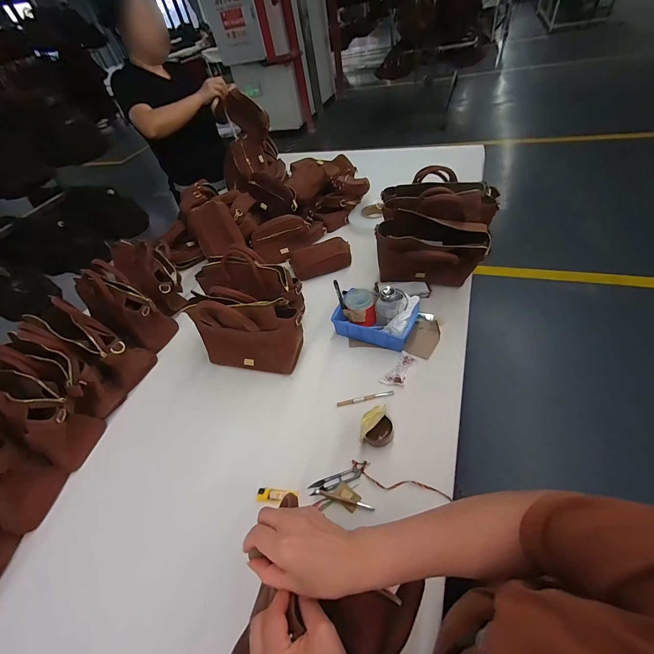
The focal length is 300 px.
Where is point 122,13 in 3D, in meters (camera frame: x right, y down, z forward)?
(-0.819, -1.258, 1.214)

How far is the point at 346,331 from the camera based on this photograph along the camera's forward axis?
31.54 inches

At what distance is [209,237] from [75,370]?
54.0cm

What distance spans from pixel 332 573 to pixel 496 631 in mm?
144

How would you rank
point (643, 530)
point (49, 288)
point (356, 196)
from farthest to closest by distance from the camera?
point (49, 288) → point (356, 196) → point (643, 530)

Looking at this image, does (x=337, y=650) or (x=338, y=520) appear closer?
(x=337, y=650)

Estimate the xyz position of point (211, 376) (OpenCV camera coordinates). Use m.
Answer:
(-0.307, 0.132, 0.805)

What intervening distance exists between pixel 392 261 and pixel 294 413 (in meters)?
0.475

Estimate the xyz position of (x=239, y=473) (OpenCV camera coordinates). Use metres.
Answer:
(-0.204, 0.342, 0.708)

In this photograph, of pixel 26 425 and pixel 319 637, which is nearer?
pixel 319 637

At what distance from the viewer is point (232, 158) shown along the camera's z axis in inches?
54.22

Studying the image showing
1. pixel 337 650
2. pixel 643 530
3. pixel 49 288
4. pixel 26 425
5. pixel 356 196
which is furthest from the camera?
pixel 49 288

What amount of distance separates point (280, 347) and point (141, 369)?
403 mm

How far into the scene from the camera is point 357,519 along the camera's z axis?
0.536 meters

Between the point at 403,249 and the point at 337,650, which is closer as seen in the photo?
the point at 337,650

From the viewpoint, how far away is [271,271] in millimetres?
734

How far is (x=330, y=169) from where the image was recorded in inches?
50.12

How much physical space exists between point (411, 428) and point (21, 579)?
79.9 cm

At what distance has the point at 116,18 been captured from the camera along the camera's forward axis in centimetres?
120.7

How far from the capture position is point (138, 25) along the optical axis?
1264mm

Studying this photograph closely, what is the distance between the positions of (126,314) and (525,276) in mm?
1862

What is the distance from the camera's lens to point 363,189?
1.117 metres

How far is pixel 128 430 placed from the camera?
0.748 m
